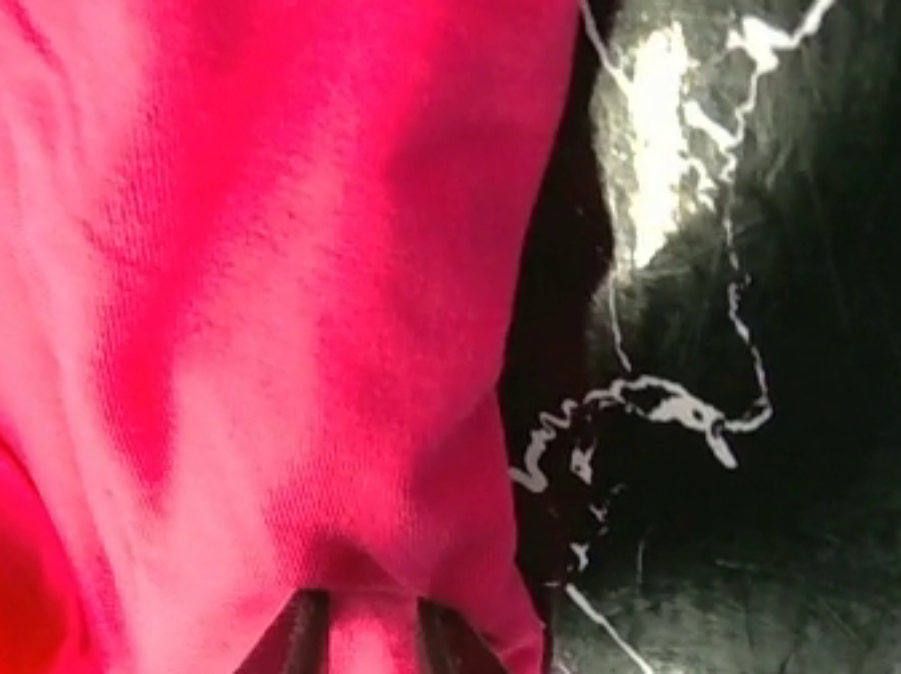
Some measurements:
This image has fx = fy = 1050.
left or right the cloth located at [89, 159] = Left.
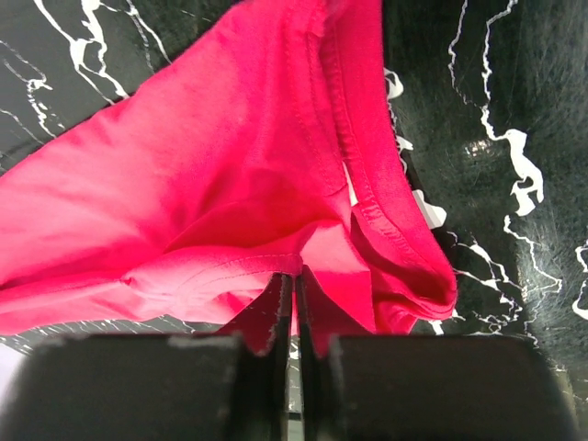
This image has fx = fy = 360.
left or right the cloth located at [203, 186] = Left.
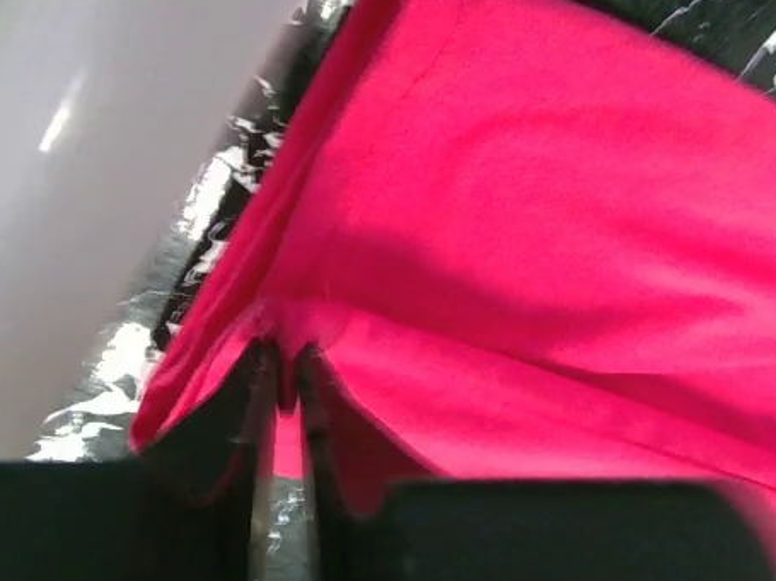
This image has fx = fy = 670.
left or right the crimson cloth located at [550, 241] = Right.
